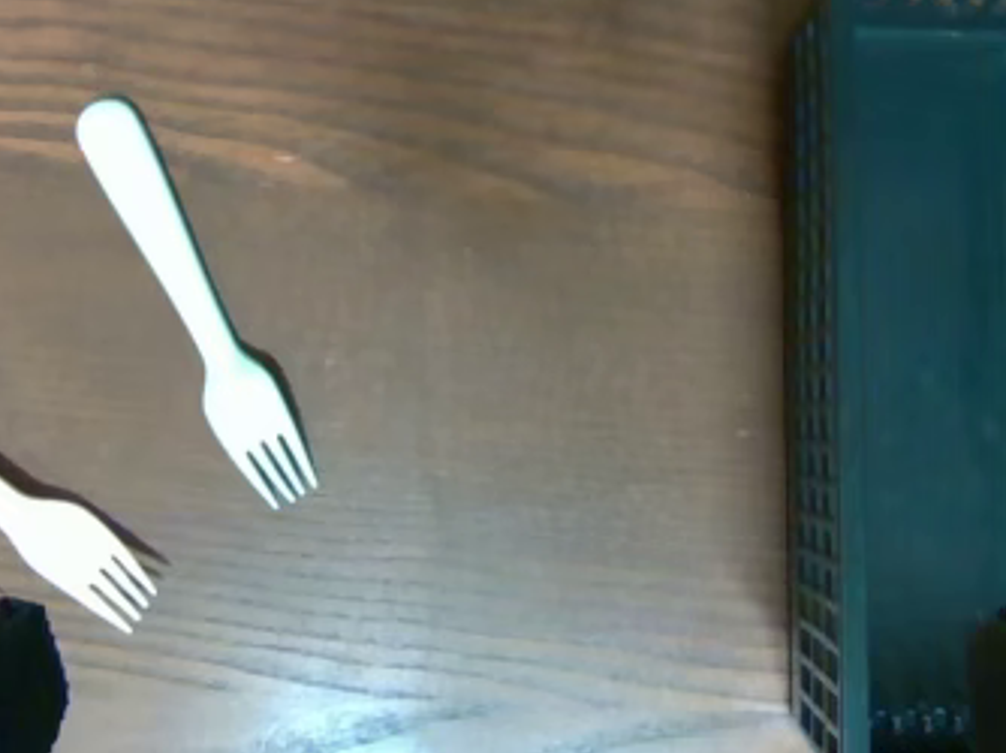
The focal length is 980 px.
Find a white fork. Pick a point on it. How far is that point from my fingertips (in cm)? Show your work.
Where the fingertips would meet: pixel (492, 655), depth ≈ 9.5 cm
White fork: pixel (248, 414), depth ≈ 34.4 cm
Ahead = object depth - fingertip depth = 34.4 - 9.5 = 24.9 cm
Right of the fingertips ≈ -8.8 cm
Down from the fingertips ≈ 0.3 cm
Total distance = sqrt(ahead^2 + right^2 + down^2) = sqrt(24.9^2 + (-8.8)^2 + 0.3^2) = 26.4 cm
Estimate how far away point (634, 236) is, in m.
0.36
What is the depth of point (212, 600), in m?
0.34
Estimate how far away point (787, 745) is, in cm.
34.7
